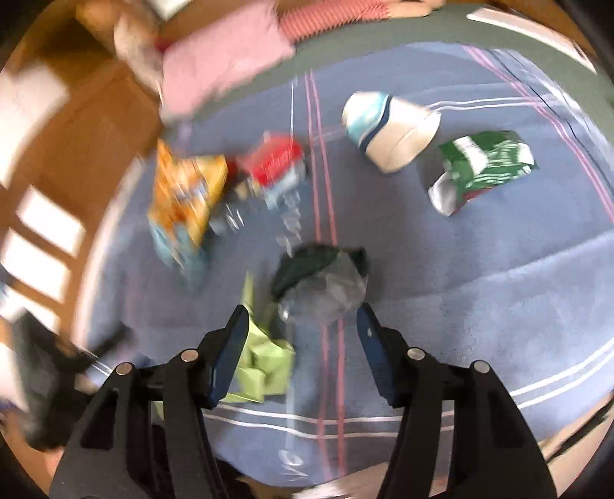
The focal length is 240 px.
The camera's distance to the crumpled grey-black plastic wrapper at (322,284) comes out to 141 millimetres.
The camera sees the green wrapper at (484,165) at a depth of 125 millimetres.
The camera is separated from the green paper scrap at (264,365) by 164 millimetres.
The distance from the camera to the orange snack bag at (187,191) is 232 millimetres.
